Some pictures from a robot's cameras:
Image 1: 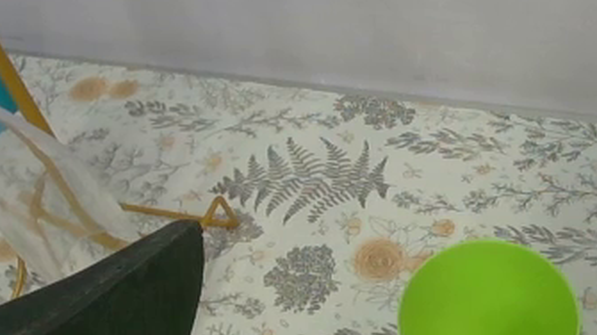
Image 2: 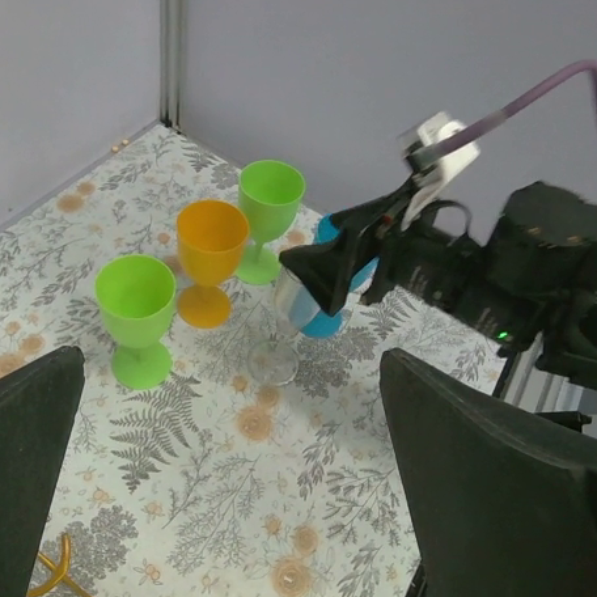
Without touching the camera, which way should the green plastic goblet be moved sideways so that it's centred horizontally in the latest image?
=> right
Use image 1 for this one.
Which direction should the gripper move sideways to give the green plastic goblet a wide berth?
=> left
